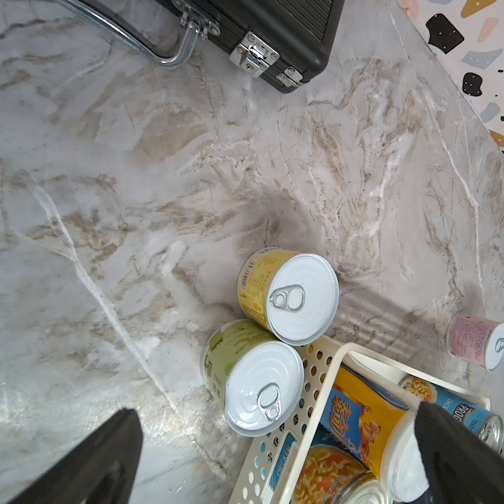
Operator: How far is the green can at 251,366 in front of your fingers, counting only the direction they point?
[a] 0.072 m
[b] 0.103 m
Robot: b
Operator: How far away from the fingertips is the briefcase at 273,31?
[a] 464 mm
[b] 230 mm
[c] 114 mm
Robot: b
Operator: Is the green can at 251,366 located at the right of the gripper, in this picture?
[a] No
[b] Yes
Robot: a
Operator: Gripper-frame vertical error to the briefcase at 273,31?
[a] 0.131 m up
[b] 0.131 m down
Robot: a
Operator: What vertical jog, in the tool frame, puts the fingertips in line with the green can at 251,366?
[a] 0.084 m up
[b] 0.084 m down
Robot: b
